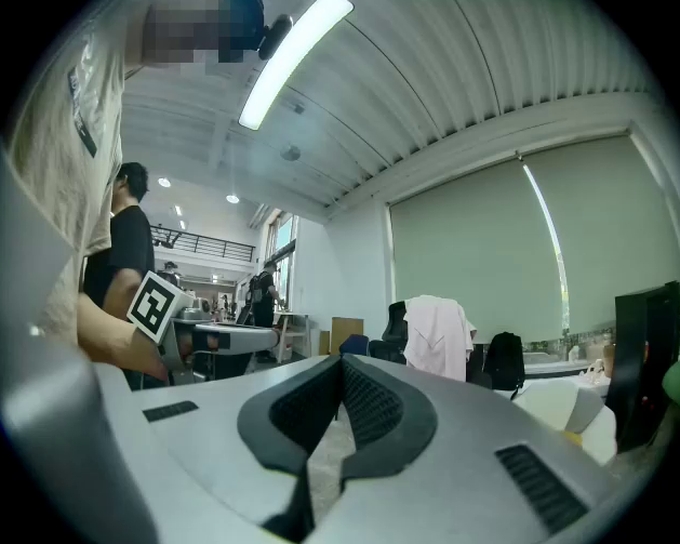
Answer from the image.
what's the real distance the garment at pixel (437, 334) to the spot at pixel (230, 211)
Give it in metres. Leave out the unit.
7.88

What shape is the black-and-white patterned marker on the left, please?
Square

For this image, determine the depth of the garment at pixel (437, 334). Give it in metres. Leave out the unit.
0.49

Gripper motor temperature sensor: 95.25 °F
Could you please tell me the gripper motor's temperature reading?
The gripper motor's temperature reading is 95.25 °F.

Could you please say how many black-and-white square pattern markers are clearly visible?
One

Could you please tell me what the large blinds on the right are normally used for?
Blocking sunlight and giving privacy

